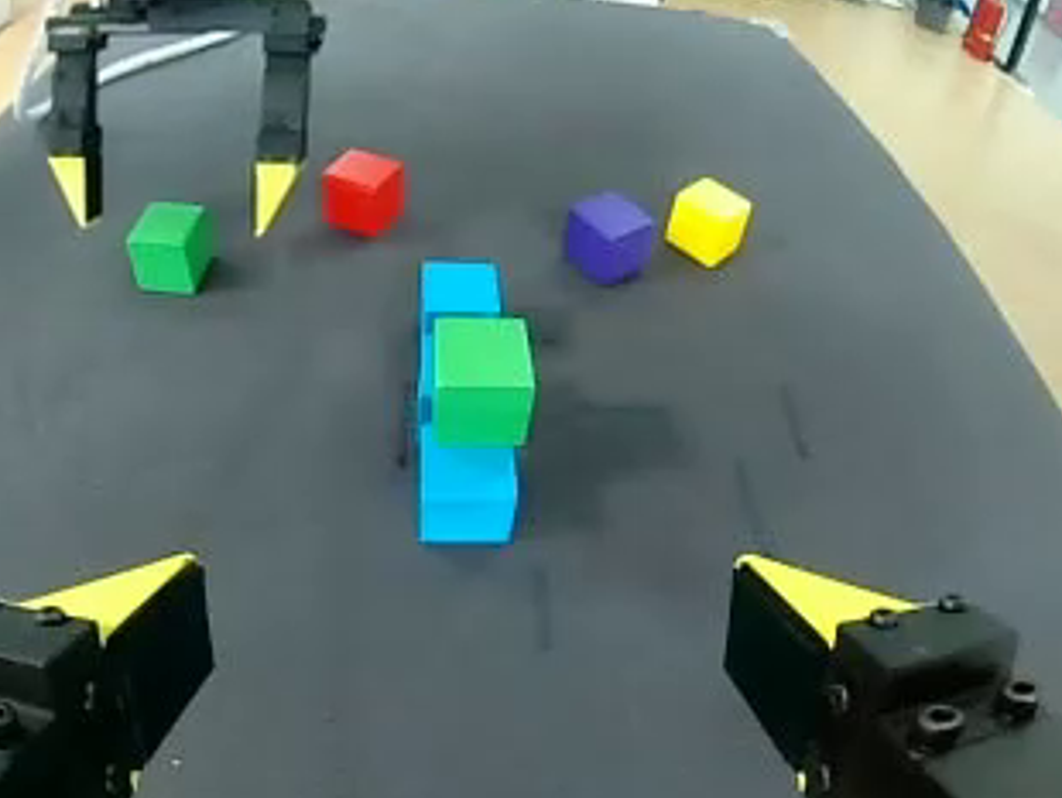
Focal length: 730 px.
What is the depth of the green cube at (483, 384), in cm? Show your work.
Real size ≈ 4.0 cm
Edges: (483, 320), (483, 446)
Size in pixels = 446 - 320 = 126 px
Distance from the camera = focal length · real size / size in pixels = 730 · 4.0 / 126 = 23.2 cm
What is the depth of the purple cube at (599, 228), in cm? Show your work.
Real size ≈ 4.5 cm
Edges: (576, 204), (641, 270)
Size in pixels = √((641 - 576)² + (270 - 204)²) = 93 px
Distance from the camera = focal length · real size / size in pixels = 730 · 4.5 / 93 = 35.3 cm
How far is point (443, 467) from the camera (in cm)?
22.5
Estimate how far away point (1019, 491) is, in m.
0.27
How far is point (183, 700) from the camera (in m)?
0.09
